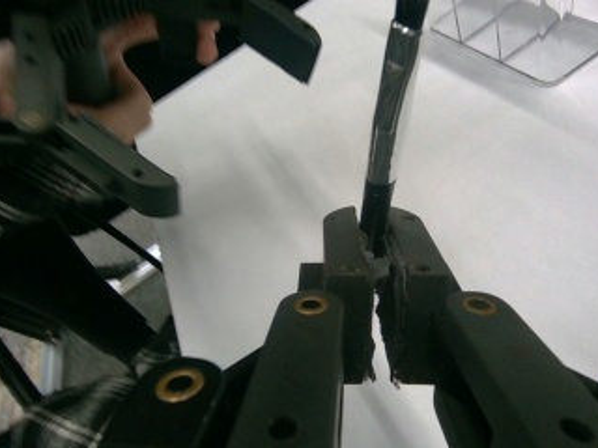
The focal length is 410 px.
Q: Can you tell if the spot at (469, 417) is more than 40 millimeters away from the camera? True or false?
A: true
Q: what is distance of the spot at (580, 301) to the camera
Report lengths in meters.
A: Depth: 0.169 meters.
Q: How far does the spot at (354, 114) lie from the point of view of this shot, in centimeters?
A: Looks like 30.5 centimeters.
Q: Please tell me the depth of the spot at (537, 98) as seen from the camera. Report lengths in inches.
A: 9.3 inches.
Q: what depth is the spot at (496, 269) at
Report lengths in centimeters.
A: I'd estimate 19.3 centimeters.
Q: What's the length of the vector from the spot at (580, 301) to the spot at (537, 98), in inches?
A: Estimated: 5.2 inches.
